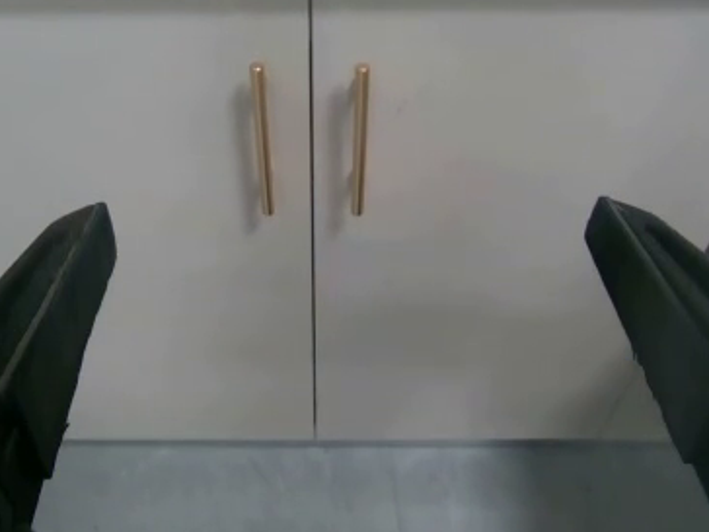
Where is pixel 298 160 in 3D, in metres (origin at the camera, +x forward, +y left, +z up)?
(0.571, 0.052, 0.096)

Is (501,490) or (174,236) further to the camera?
(501,490)

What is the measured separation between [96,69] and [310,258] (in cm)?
27.9

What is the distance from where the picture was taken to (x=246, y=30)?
0.476m

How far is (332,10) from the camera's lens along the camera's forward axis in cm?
46.9

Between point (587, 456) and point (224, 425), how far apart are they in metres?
0.588

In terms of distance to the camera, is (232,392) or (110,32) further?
(232,392)

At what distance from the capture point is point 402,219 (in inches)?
24.84

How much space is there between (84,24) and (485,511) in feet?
2.827

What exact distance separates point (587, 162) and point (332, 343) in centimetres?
35.5

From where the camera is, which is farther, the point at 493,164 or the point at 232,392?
the point at 232,392

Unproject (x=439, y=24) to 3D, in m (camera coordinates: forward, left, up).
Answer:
(0.483, -0.063, 0.184)

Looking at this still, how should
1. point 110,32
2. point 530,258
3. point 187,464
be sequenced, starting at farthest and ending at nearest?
point 187,464
point 530,258
point 110,32

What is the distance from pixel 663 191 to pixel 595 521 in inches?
23.13

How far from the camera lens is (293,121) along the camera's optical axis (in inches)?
21.23

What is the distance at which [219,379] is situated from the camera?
2.689 ft

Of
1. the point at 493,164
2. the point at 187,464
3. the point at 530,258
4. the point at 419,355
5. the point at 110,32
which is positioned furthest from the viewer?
the point at 187,464

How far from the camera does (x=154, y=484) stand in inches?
38.58

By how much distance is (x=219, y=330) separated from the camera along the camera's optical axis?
0.746 meters

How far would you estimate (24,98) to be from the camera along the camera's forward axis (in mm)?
510

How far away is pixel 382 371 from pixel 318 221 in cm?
27.1

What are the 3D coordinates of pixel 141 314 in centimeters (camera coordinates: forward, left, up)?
(71.9, 24.8, -5.6)

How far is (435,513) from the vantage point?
3.219 ft
